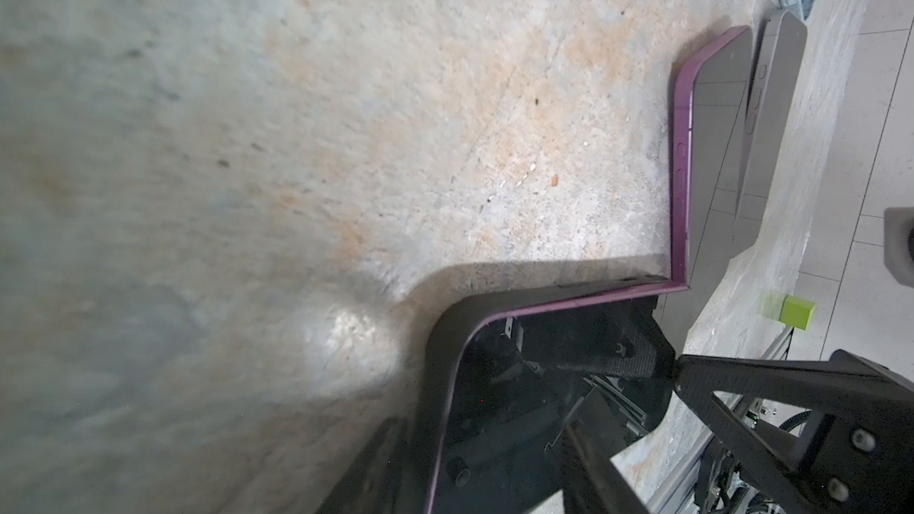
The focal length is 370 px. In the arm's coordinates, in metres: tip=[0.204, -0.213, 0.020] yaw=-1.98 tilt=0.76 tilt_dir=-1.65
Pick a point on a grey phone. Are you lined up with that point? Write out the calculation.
Grey phone: at (771, 100)
Spot straight below the gripper: (471, 430)
Offset right in the picture ≈ 0.248 m
Offset up in the picture ≈ 0.088 m
Picture right, in the arm's axes = (cos(yaw), sin(yaw)) = (cos(-1.98), sin(-1.98)) = (-0.398, -0.917)
Picture up, in the arm's axes = (-sin(yaw), cos(yaw)) = (0.917, -0.398)
Move = offset right · picture right + offset up · picture up = 0.248 · (-0.398, -0.917) + 0.088 · (0.917, -0.398) = (-0.018, -0.262) m
Goal = tip + move = (0.204, -0.213) + (-0.018, -0.262) = (0.186, -0.475) m
Distance to move = √((-0.018)² + (-0.262)²) = 0.263 m
Lined up (within 0.02 m)? 0.263 ≥ 0.02, so no
